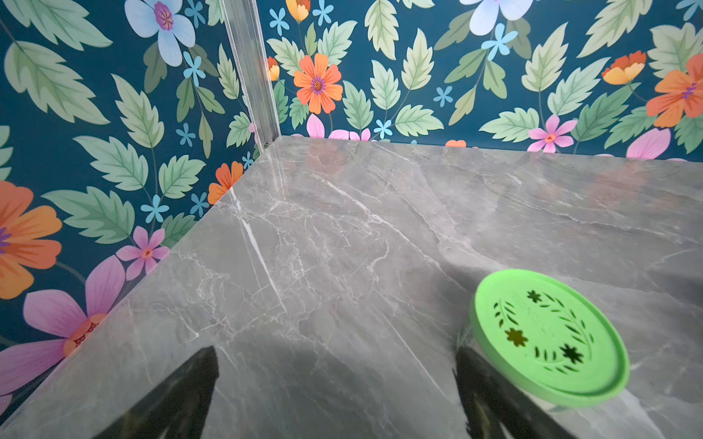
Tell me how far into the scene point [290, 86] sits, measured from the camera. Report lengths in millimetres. around 447 mm
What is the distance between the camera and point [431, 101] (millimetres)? around 401 mm
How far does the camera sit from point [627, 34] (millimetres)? around 301 mm
